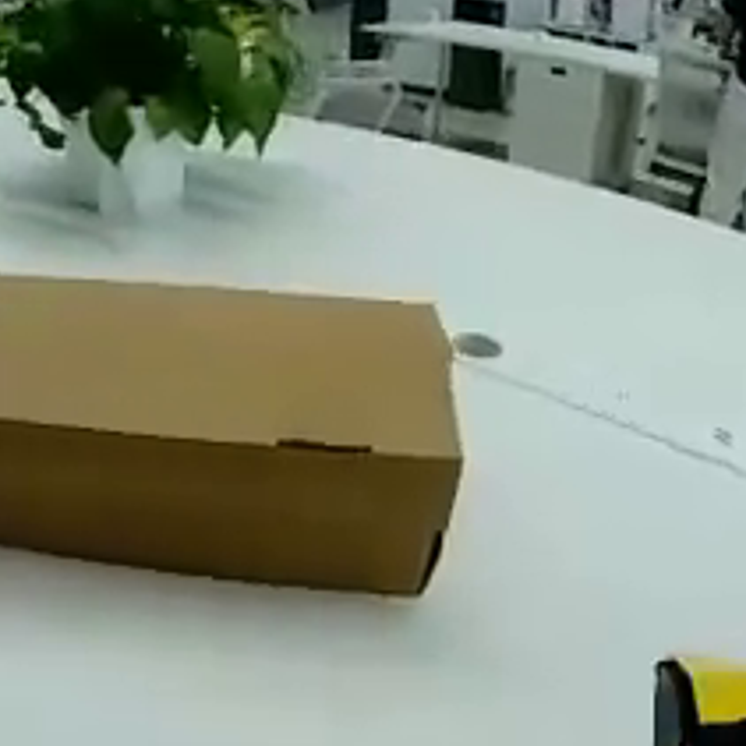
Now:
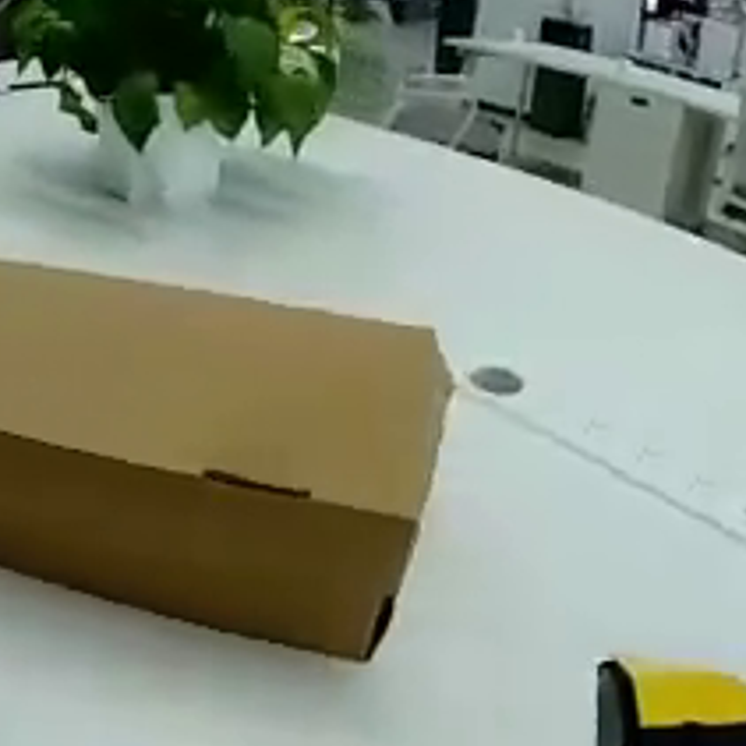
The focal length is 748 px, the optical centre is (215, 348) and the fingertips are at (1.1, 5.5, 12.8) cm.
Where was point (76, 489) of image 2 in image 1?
[137, 474]
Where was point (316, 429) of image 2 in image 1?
[353, 396]
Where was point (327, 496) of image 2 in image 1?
[386, 449]
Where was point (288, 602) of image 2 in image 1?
[341, 551]
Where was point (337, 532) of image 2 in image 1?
[393, 481]
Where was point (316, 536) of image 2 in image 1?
[372, 487]
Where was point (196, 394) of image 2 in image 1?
[236, 377]
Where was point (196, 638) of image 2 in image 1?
[253, 595]
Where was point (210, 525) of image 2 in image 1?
[268, 490]
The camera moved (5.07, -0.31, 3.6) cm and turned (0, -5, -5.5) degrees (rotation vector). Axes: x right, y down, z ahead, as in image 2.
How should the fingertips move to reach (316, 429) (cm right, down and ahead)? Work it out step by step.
Match in image 1: (353, 396)
Lens distortion: small
Corrected for the turn = (353, 396) rotated by (0, 5, 5.5) degrees = (416, 413)
Parallax in x = 416 − 316 = 100 px
Pixels from centre = 416 − 215 = 201 px
Depth = (focal length × move right − pixels from centre × move ahead) / parallax = (748 × 5.07 − 201 × 3.6) / 100 = (3792.36 − 723.6) / 100 = 3068.76 / 100 = 30.7 cm
Right of the camera = (x − centre x) × depth / focal length = (316 − 215) × 30.7 / 748 = 4.1 cm
Down from the camera = (y − centre y) × depth / focal length = (429 − 348) × 30.7 / 748 = 3.3 cm
From the fingertips = (right, down, depth) − fingertips = (4.1, 3.3, 30.7) − (1.1, 5.5, 12.8) = (3.0, -2.2, 17.9) cm
Would the fingertips close on that exact spot? no
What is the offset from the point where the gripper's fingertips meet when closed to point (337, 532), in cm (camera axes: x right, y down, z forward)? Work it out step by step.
Match in image 1: (393, 481)
Lens distortion: small
Corrected for the turn = (393, 481) rotated by (0, 5, 5.5) degrees = (449, 504)
Parallax in x = 449 − 337 = 112 px
Pixels from centre = 449 − 215 = 234 px
Depth = (focal length × move right − pixels from centre × move ahead) / parallax = (748 × 5.07 − 234 × 3.6) / 112 = (3792.36 − 842.4) / 112 = 2949.96 / 112 = 26.3 cm
Right of the camera ≈ 4.4 cm
Down from the camera ≈ 6.7 cm
From the fingertips = (right, down, depth) − fingertips = (4.4, 6.7, 26.3) − (1.1, 5.5, 12.8) = (3.3, 1.2, 13.5) cm
Would the fingertips close on that exact spot? no
